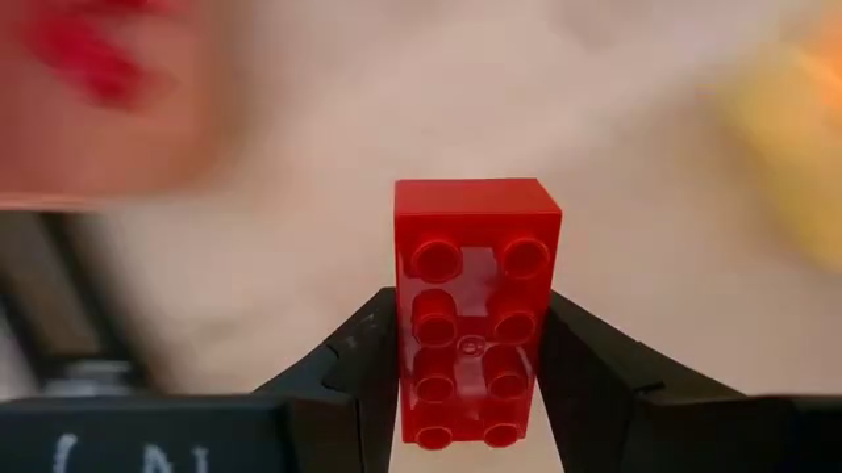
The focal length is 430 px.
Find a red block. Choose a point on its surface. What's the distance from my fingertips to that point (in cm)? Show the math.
Where the fingertips would meet: pixel (463, 315), depth ≈ 11.0 cm
Red block: pixel (476, 309), depth ≈ 8.7 cm
Ahead = object depth - fingertip depth = 8.7 - 11.0 = -2.3 cm
Right of the fingertips ≈ 0.1 cm
Down from the fingertips ≈ -0.5 cm
Total distance = √(ahead² + right² + down²) = √((-2.3)² + 0.1² + (-0.5)²) = 2.4 cm
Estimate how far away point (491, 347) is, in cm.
9.1
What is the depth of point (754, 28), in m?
0.209
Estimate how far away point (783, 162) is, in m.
0.212
